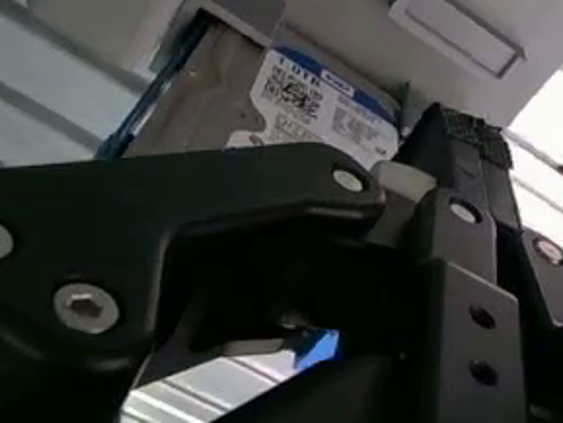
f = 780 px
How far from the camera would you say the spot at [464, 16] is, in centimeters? roughly 29.9 centimeters
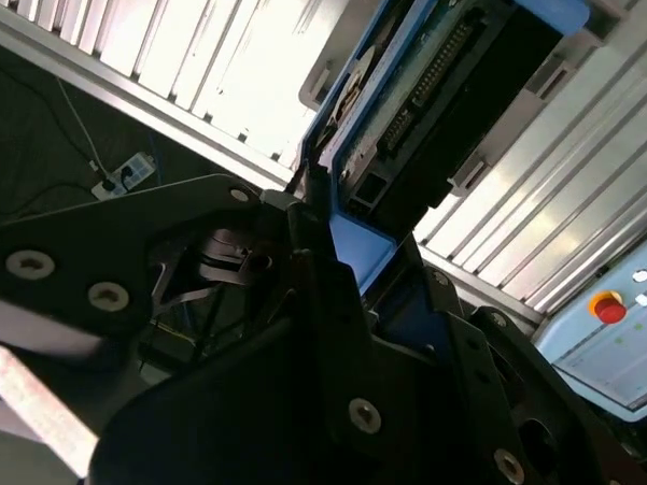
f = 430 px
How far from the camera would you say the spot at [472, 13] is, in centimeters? roughly 9.5 centimeters
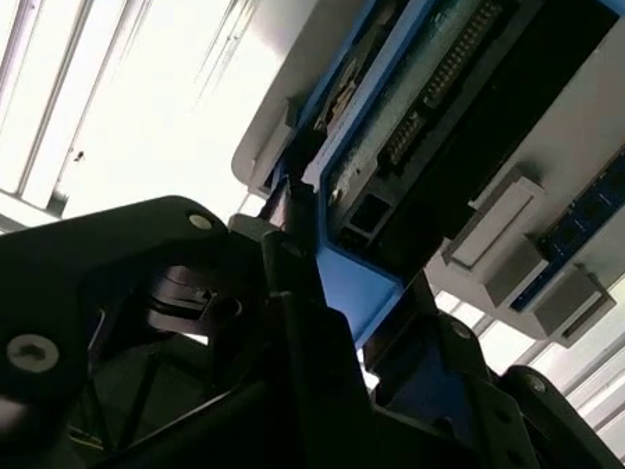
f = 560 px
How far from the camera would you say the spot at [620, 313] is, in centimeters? roughly 31.8 centimeters
